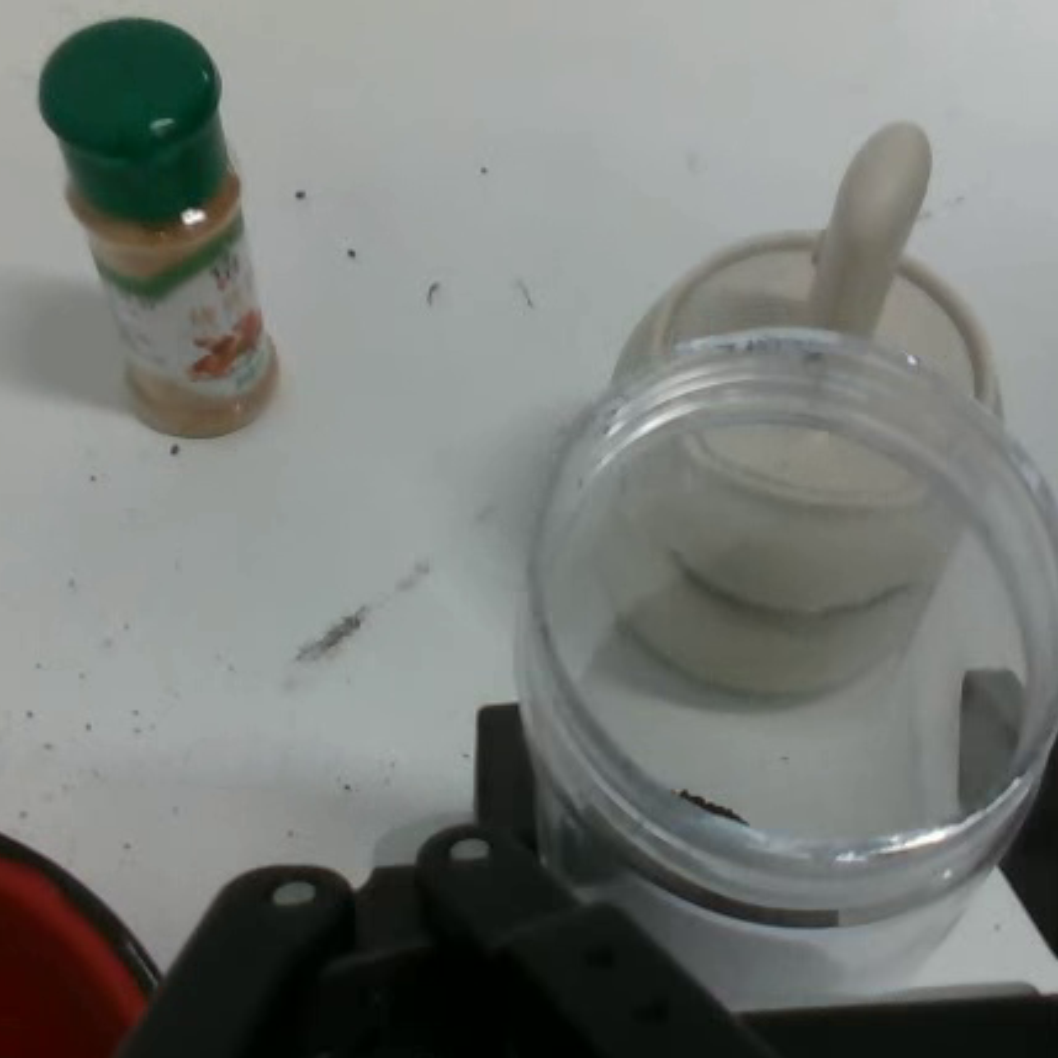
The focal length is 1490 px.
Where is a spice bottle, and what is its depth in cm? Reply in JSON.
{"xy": [131, 87], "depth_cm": 30.1}
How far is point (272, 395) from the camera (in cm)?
39.0
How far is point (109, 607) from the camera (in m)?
0.358
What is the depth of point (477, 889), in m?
0.135
